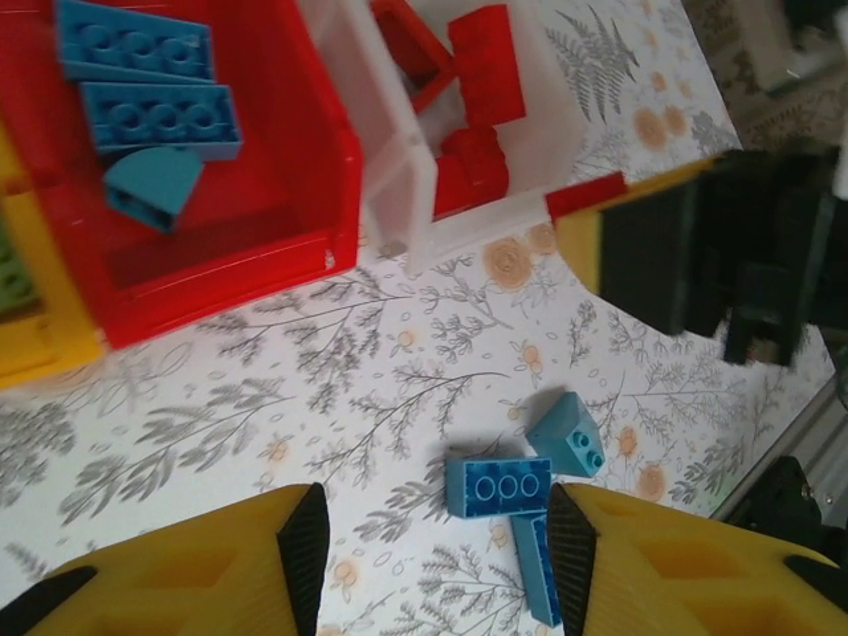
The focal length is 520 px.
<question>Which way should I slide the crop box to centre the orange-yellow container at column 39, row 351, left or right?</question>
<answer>left</answer>
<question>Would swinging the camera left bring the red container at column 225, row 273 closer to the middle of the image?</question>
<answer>yes</answer>
